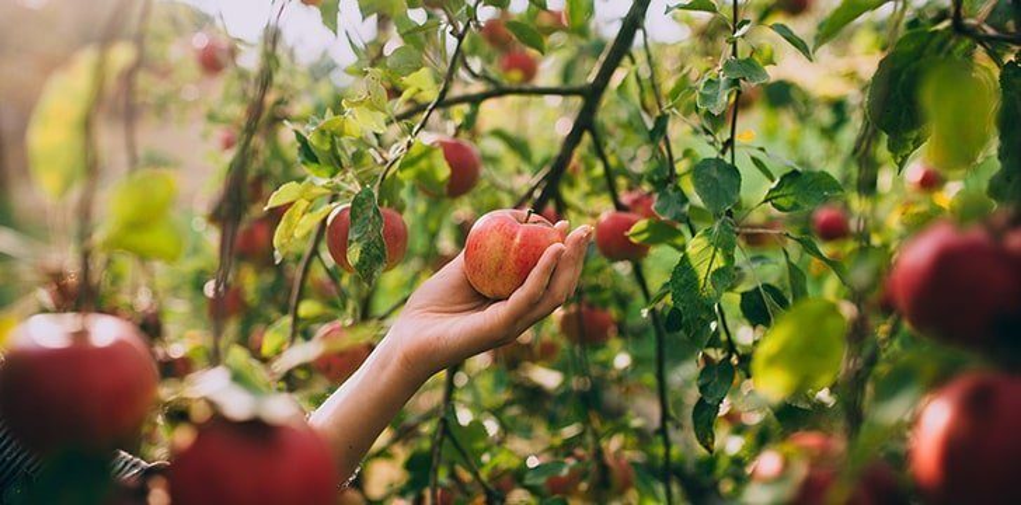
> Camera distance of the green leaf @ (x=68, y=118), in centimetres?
63.5 centimetres
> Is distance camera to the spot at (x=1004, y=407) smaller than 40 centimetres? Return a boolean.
false
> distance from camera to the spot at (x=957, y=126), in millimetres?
604 millimetres
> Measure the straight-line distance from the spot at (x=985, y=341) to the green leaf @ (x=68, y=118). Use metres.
0.425 metres
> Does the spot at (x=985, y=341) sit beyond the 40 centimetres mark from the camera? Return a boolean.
true
